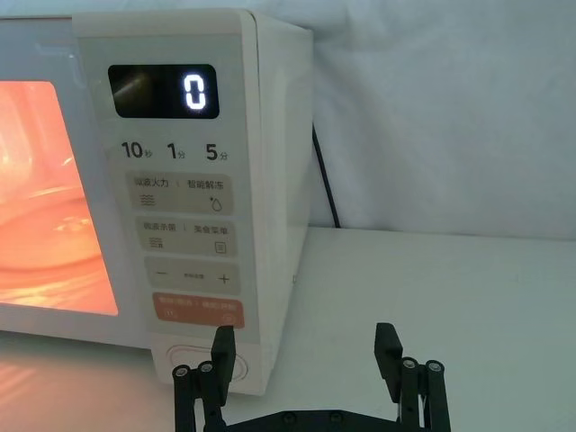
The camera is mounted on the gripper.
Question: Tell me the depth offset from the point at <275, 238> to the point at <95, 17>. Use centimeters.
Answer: -7.9

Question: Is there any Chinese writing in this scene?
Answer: Yes, there is.

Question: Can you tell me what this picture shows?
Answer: A black gripper is in front of a white microwave with a glowing orange window, standing on a white surface.

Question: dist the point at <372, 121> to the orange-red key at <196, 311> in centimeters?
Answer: 31.3

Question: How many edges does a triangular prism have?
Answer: Nine edges.

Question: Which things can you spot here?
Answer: I can see a microwave with a control panel, a dark cable, a white surface, a pale cloth-like backdrop and a black gripper.

